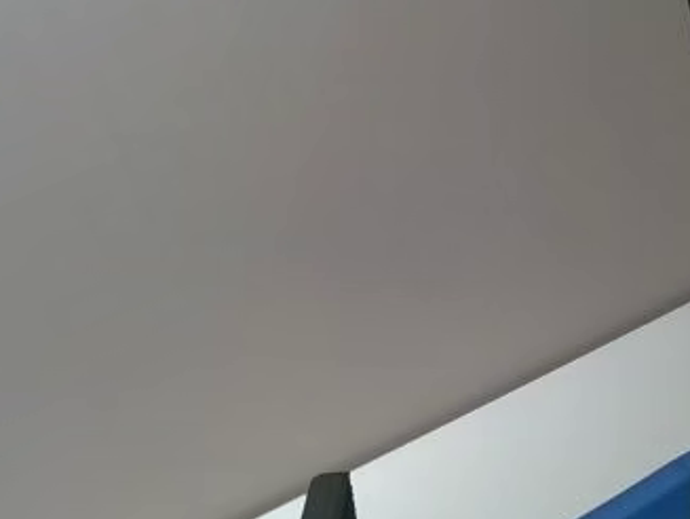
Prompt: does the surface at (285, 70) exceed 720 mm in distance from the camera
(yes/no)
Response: No

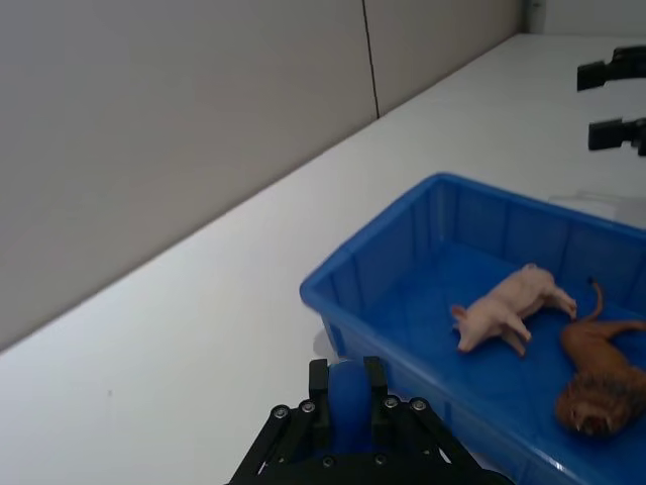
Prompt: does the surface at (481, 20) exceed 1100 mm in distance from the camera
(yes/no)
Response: No

